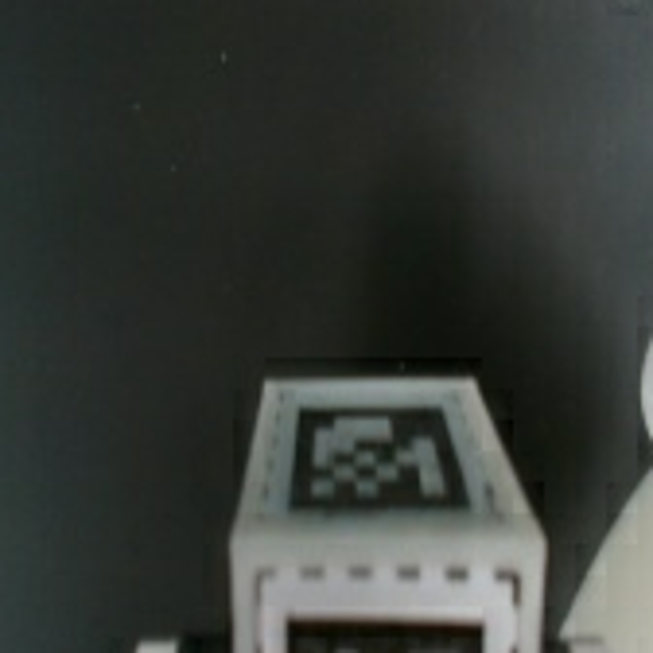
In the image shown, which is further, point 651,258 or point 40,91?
point 651,258

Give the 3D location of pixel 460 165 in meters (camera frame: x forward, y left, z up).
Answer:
(0.214, -0.047, 0.032)

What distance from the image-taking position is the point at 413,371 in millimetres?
221

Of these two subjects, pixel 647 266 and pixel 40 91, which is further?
pixel 647 266

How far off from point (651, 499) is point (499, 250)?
0.08 meters

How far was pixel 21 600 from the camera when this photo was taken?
0.22 metres

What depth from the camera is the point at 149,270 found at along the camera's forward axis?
0.686 ft

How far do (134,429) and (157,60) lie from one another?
71mm

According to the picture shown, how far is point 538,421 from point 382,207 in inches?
2.93

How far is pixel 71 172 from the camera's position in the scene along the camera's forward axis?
0.20m

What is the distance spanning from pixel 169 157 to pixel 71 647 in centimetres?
10.6

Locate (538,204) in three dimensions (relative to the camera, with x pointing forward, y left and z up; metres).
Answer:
(0.218, -0.075, 0.024)

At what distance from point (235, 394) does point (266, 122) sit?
0.178ft

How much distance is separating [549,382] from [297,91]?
0.11 meters

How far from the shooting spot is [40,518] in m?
0.22

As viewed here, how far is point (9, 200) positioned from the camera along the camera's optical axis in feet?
0.67

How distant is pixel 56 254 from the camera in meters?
0.21

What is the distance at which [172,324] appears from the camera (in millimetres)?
212

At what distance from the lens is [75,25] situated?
0.652 ft

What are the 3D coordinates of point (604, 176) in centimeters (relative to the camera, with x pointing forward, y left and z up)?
(21.9, -9.9, 3.0)
